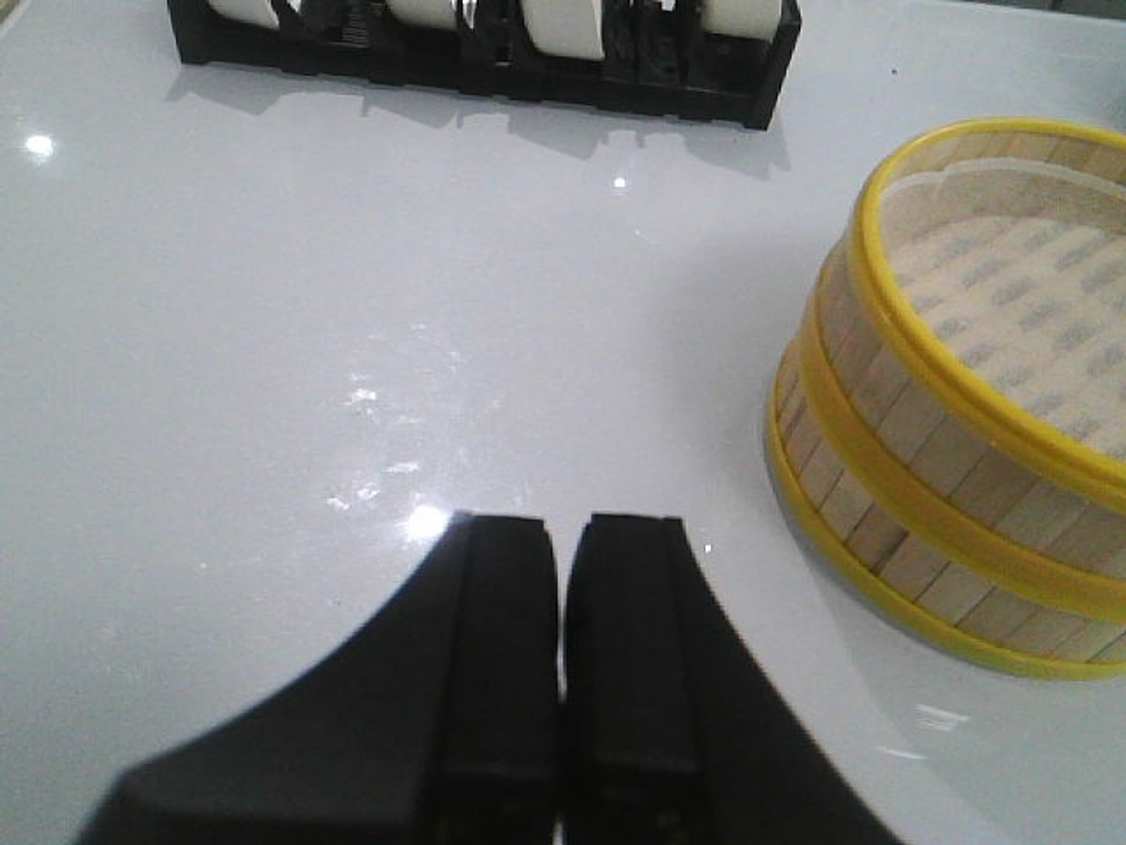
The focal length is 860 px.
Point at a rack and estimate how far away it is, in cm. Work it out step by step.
Position in the image: (495, 60)
Edge pixels: (194, 64), (789, 64)
Apparent span = 789 - 194 = 595 px
Actual span ≈ 39.7 cm
Depth = focal length * actual span / apparent span = 860 * 39.7 / 595 = 57.4 cm
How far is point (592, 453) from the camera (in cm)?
41.6
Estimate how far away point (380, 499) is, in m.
0.39
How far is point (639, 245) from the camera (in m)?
0.52
